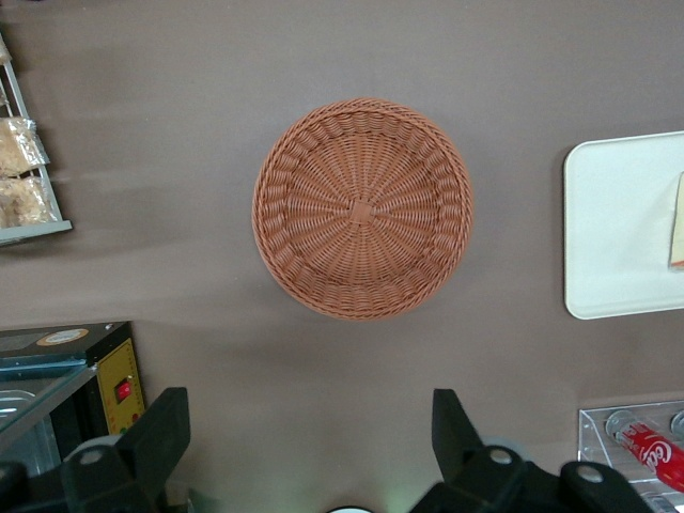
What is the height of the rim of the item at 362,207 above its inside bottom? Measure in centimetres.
4.6
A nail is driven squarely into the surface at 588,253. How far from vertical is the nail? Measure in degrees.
1
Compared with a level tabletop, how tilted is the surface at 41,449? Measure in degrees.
9
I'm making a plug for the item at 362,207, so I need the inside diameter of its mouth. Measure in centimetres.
27.4
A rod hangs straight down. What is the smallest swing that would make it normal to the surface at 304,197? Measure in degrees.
0
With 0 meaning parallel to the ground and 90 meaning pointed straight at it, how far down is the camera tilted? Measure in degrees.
79
